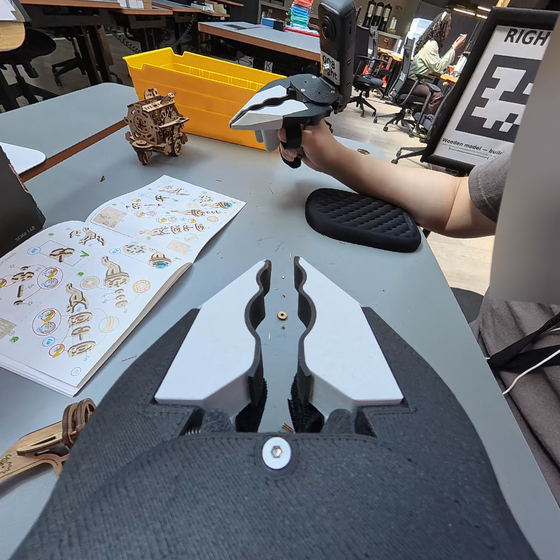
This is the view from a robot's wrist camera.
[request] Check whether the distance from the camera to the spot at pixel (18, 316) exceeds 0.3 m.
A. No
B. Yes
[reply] A. No
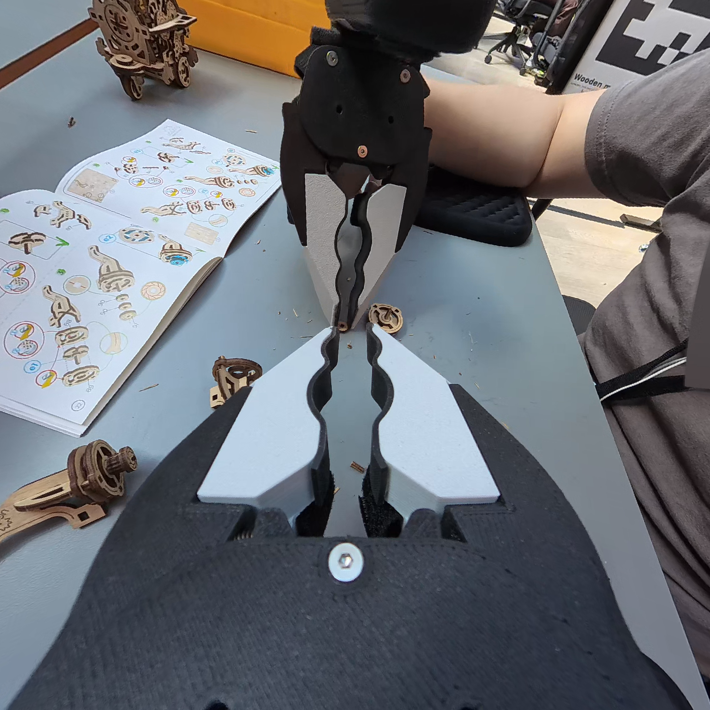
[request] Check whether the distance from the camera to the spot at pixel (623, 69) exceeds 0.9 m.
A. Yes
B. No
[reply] B. No
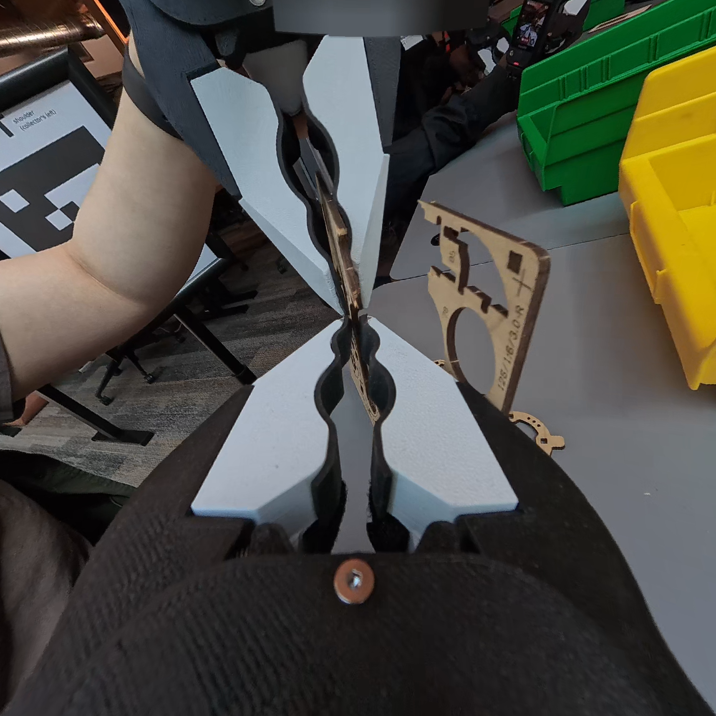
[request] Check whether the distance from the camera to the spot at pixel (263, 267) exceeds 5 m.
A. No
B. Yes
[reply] A. No
